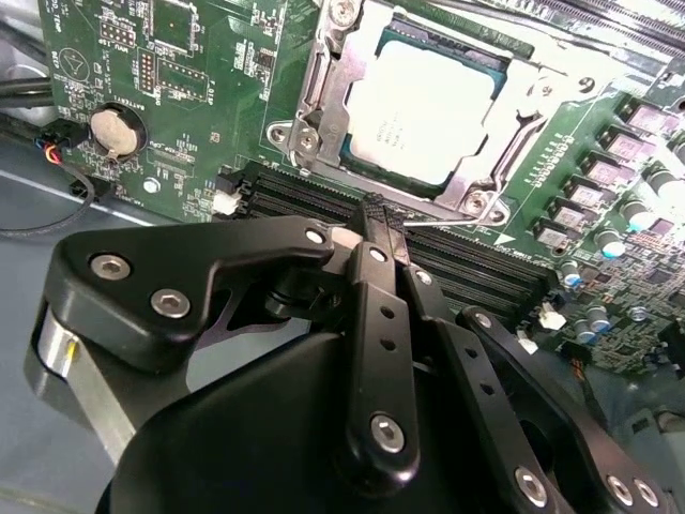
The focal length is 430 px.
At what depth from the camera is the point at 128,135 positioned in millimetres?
174

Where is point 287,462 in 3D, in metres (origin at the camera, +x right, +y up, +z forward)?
(-0.008, -0.029, 0.060)

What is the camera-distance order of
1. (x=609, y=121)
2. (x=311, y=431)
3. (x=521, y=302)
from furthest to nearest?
1. (x=521, y=302)
2. (x=609, y=121)
3. (x=311, y=431)

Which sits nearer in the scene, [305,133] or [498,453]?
[498,453]

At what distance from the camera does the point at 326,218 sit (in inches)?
7.31

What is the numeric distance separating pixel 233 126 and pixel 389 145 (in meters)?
0.063

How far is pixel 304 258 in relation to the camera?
105 mm

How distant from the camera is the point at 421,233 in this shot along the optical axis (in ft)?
0.602

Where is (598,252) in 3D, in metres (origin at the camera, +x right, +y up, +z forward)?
(0.107, 0.001, 0.175)

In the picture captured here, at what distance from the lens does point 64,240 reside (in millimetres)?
72

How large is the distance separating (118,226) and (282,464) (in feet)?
0.569

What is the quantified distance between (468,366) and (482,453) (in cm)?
2.0

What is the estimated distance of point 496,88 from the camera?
0.449 ft

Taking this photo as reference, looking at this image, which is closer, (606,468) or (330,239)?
(606,468)

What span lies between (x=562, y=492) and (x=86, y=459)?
0.423ft

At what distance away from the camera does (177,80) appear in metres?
0.162

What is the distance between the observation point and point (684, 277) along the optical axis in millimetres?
176
